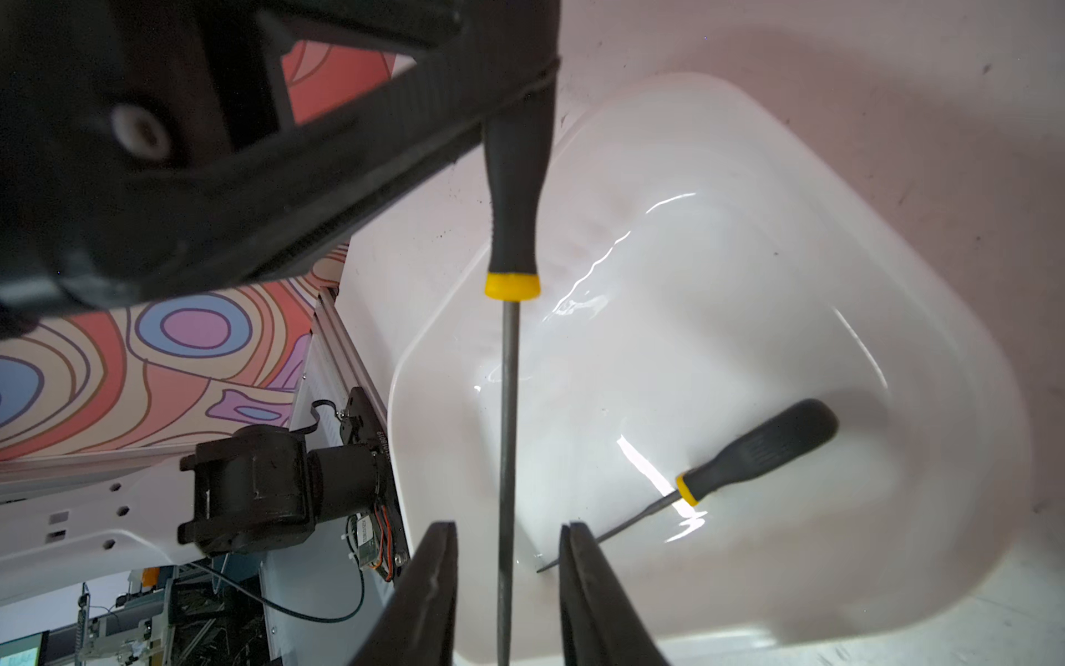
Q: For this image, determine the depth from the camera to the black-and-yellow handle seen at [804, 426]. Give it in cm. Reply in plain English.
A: From the viewpoint of this photo, the black-and-yellow handle seen at [804, 426] is 13.1 centimeters away.
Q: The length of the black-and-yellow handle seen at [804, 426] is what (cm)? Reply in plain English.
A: Tip to tip, the black-and-yellow handle seen at [804, 426] measures about 6.6 centimeters.
